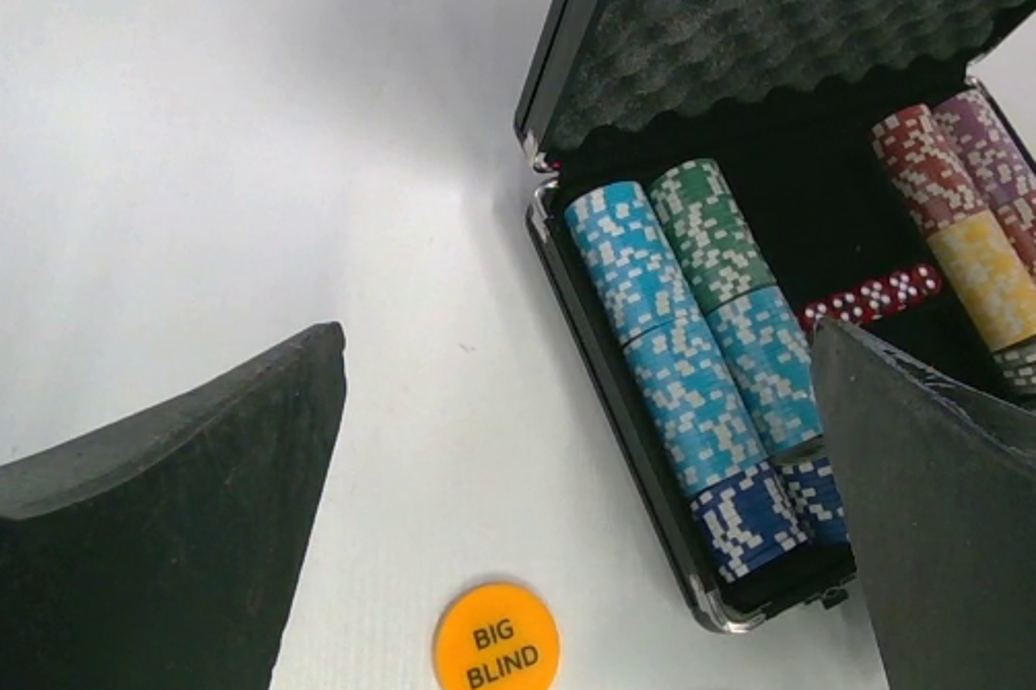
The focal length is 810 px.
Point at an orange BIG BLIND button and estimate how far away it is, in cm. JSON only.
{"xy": [499, 639], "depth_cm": 31.3}
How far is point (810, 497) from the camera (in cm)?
33.4
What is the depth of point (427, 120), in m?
0.405
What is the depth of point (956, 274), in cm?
41.5
